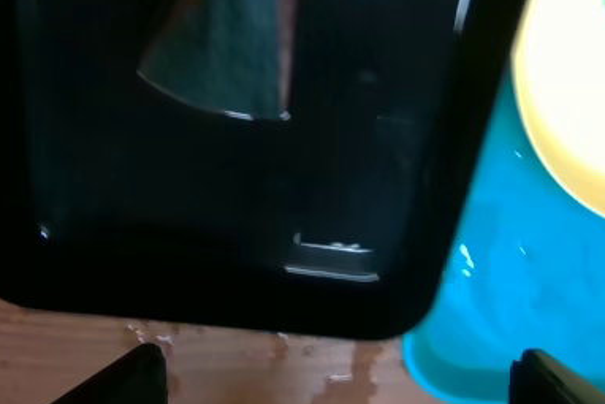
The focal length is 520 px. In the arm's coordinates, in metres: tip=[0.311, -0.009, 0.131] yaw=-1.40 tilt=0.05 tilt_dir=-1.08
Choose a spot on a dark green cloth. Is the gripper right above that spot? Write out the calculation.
Dark green cloth: at (228, 38)
Going straight down, the gripper lands at: (324, 132)
Offset right in the picture ≈ -0.033 m
Offset up in the picture ≈ 0.042 m
Picture right, in the arm's axes = (cos(yaw), sin(yaw)) = (cos(-1.40), sin(-1.40)) = (0.170, -0.985)
Picture up, in the arm's axes = (-sin(yaw), cos(yaw)) = (0.985, 0.170)
Move = offset right × picture right + offset up × picture up = -0.033 × (0.170, -0.985) + 0.042 × (0.985, 0.170) = (0.036, 0.040) m
Goal = tip + move = (0.311, -0.009) + (0.036, 0.040) = (0.347, 0.031) m
Length of the move = √(0.036² + 0.040²) = 0.054 m
Lined up (within 0.02 m)? 0.054 ≥ 0.02, so no
